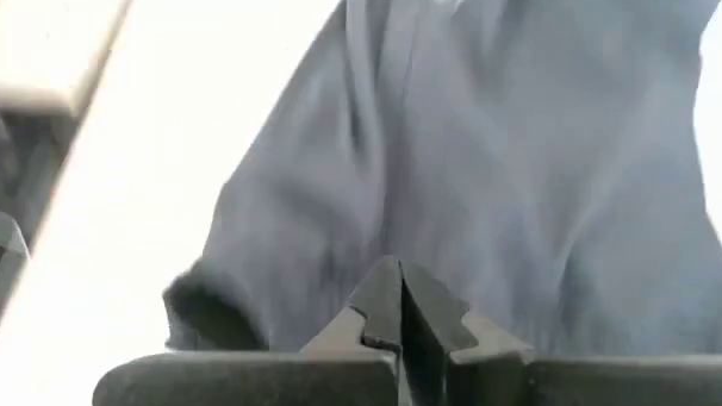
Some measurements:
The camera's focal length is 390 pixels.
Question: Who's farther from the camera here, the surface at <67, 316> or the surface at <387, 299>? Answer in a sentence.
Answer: Comparing the surface at <387, 299> and the surface at <67, 316>, the more distant object is the surface at <67, 316>.

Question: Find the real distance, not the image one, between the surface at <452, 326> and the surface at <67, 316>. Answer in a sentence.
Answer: The 3D distance between the surface at <452, 326> and the surface at <67, 316> comes to 22.4 cm.

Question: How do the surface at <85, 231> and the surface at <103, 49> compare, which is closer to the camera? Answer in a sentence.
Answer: In the comparison between the surface at <85, 231> and the surface at <103, 49>, the closer to the camera is the surface at <85, 231>.

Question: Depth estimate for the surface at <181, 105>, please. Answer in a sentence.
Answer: Measured from the camera, the surface at <181, 105> is 25.4 cm away.

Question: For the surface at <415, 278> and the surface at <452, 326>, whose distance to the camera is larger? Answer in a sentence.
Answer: From the camera's viewpoint, the farther of the surface at <415, 278> and the surface at <452, 326> is the surface at <415, 278>.

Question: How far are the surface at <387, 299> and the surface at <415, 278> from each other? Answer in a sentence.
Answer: The distance separating the surface at <387, 299> and the surface at <415, 278> is roughly 1.4 cm.

